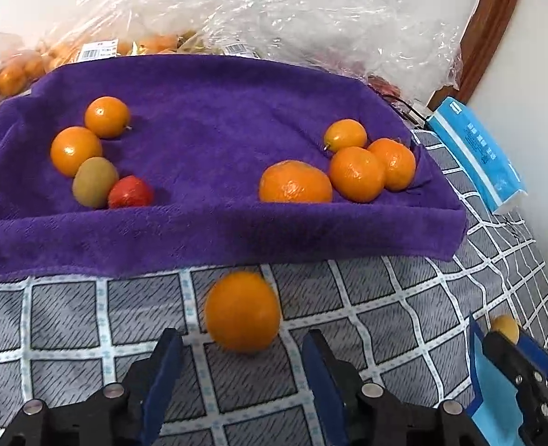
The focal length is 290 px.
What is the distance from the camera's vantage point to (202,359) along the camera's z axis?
4.41 inches

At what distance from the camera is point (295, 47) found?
28.5 centimetres

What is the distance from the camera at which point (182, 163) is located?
0.593 ft

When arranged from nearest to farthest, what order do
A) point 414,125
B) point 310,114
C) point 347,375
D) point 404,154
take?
point 347,375 < point 404,154 < point 310,114 < point 414,125

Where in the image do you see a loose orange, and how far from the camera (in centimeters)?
(243,311), 10.6 centimeters

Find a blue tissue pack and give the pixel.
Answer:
[480,154]

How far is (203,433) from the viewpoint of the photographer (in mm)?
91

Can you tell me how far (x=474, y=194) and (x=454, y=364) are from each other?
0.213 metres

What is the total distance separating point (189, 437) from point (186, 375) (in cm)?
2.8

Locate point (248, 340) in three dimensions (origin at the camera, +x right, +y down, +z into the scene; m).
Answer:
(-0.010, 0.046, 0.106)

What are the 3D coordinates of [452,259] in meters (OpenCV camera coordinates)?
(0.150, 0.025, 0.205)

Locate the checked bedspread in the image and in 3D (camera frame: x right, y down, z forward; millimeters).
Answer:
(61, 312), at (-99, 39, 102)

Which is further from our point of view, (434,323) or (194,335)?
(434,323)

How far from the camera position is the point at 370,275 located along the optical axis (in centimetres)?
16.9

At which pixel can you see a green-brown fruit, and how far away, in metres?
(95, 181), 0.129 metres

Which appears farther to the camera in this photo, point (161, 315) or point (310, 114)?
point (310, 114)

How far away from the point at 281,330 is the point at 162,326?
0.187ft

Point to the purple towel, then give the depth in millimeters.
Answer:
(201,237), 126 millimeters

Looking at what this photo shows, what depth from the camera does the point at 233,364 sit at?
4.50 inches

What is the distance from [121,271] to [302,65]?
30.3cm

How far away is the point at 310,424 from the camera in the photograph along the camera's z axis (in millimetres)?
105

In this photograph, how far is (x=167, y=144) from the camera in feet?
0.620
